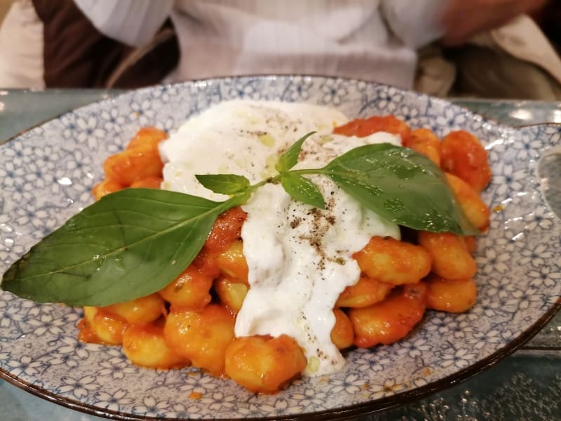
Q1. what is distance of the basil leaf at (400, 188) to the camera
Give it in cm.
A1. 29.3 cm.

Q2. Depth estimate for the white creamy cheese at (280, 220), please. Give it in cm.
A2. 29.5 cm.

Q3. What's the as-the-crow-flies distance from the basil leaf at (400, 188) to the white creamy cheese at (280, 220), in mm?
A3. 48 mm.

